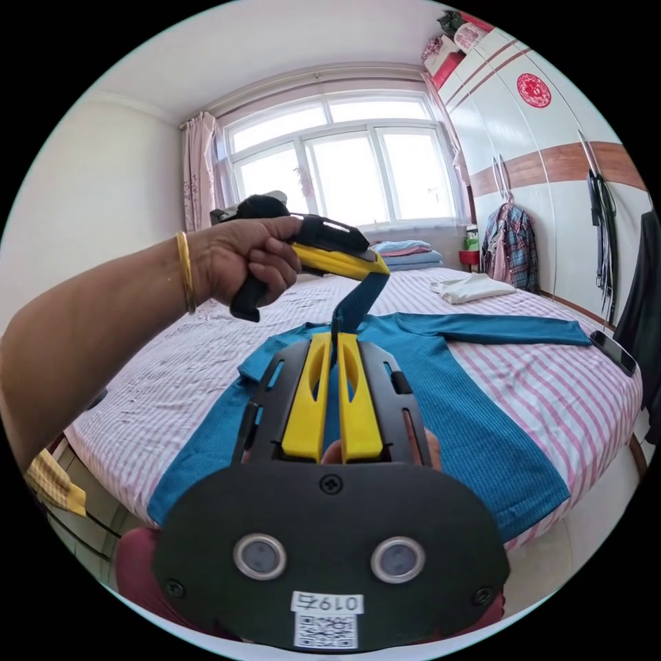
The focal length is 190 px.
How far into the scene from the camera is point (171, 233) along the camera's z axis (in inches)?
84.70

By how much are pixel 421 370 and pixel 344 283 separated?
1.576m

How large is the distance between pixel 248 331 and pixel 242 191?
307.9 cm

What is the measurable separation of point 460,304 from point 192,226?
370.3cm

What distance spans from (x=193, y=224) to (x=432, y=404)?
3.751 metres

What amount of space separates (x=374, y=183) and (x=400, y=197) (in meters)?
0.496

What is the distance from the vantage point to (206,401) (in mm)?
602

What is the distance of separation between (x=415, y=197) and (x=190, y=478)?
3.919m

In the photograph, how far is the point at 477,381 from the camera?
436mm

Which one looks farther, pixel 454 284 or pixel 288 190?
pixel 288 190

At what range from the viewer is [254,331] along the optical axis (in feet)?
3.937

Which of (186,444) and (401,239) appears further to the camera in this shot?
(401,239)

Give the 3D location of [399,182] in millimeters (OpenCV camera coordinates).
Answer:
(1101, -2567, 2521)

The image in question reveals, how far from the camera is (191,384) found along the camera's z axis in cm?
71.9

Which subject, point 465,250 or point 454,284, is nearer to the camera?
point 454,284

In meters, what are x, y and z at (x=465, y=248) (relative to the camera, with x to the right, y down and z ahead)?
(2.132, -1.413, 2.529)

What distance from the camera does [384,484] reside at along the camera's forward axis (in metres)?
0.045

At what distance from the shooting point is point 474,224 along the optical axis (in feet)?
7.482

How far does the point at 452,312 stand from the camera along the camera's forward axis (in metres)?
0.862

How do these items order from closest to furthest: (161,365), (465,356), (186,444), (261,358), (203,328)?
(186,444) → (465,356) → (261,358) → (161,365) → (203,328)

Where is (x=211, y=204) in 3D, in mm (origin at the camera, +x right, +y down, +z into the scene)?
(-1907, -2046, 2251)

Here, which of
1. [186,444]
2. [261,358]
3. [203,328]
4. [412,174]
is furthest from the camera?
[412,174]

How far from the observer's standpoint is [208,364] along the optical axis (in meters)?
0.876
